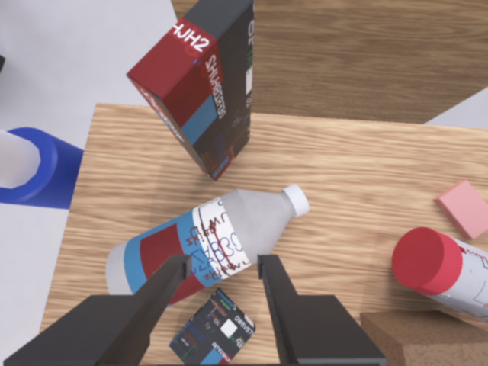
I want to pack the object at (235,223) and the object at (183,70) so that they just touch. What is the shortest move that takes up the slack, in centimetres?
2.5 cm

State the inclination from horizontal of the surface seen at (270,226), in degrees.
39 degrees

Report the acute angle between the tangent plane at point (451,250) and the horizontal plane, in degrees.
23 degrees

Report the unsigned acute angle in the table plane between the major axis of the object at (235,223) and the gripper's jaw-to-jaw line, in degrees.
26 degrees

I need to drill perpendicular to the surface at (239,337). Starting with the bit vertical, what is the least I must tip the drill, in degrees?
0 degrees

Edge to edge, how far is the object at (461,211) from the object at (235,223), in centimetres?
15.3 cm

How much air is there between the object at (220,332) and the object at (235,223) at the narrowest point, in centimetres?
1.6 cm

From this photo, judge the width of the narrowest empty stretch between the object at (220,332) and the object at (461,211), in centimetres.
23.9 cm

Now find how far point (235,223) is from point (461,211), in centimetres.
24.8 cm

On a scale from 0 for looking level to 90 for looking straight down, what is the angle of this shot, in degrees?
78 degrees

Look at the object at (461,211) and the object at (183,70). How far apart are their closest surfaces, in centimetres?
21.9 cm

